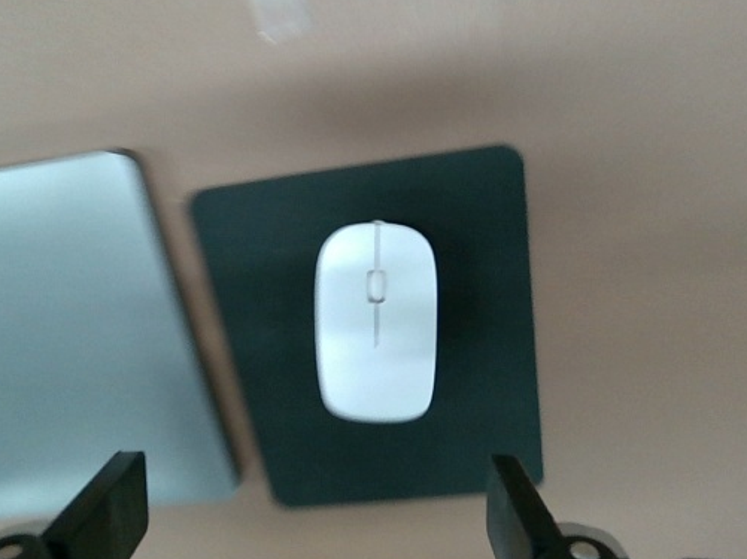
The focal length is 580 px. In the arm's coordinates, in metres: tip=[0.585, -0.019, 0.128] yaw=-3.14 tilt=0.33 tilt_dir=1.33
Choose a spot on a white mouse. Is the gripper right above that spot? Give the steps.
White mouse: pixel (374, 286)
Where the gripper would land: (353, 276)
Error right in the image ≈ 0.010 m
Error up in the image ≈ -0.005 m
Image right, in the arm's axes = (cos(yaw), sin(yaw)) = (cos(-3.14), sin(-3.14)) = (-1.000, -0.002)
Image up, in the arm's axes = (-sin(yaw), cos(yaw)) = (0.002, -1.000)
Move = error right × image right + error up × image up = 0.010 × (-1.000, -0.002) + (-0.005) × (0.002, -1.000) = (-0.010, 0.005) m
New position = tip + move = (0.585, -0.019) + (-0.010, 0.005) = (0.575, -0.014) m
Distance to move = √((-0.010)² + 0.005²) = 0.011 m
Lined up (within 0.02 m)? 0.011 < 0.02, so yes
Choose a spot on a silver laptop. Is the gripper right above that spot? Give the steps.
Silver laptop: pixel (33, 348)
Where the gripper would land: (353, 276)
Error right in the image ≈ -0.174 m
Error up in the image ≈ -0.047 m
Image right, in the arm's axes = (cos(yaw), sin(yaw)) = (cos(-3.14), sin(-3.14)) = (-1.000, -0.002)
Image up, in the arm's axes = (-sin(yaw), cos(yaw)) = (0.002, -1.000)
Move = error right × image right + error up × image up = -0.174 × (-1.000, -0.002) + (-0.047) × (0.002, -1.000) = (0.174, 0.047) m
New position = tip + move = (0.585, -0.019) + (0.174, 0.047) = (0.759, 0.028) m
Distance to move = √(0.174² + 0.047²) = 0.180 m
Lined up (within 0.02 m)? 0.180 ≥ 0.02, so no
